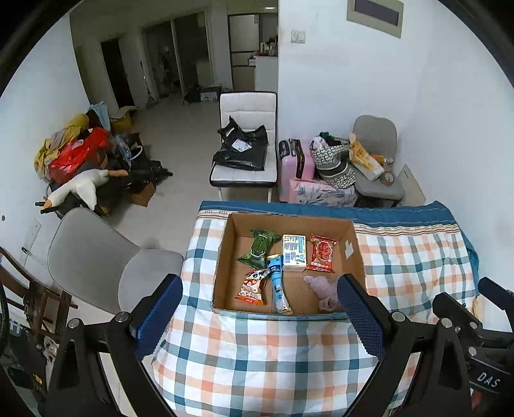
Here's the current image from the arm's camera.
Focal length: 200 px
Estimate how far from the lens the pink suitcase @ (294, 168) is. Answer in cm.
122.8 centimeters
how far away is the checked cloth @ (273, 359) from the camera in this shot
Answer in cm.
36.5 centimeters
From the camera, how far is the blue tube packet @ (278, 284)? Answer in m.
0.461 meters
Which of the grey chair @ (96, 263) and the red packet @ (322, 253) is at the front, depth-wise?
the red packet
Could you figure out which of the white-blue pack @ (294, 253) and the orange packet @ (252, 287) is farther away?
the white-blue pack
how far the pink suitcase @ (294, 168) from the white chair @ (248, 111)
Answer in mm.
503 millimeters
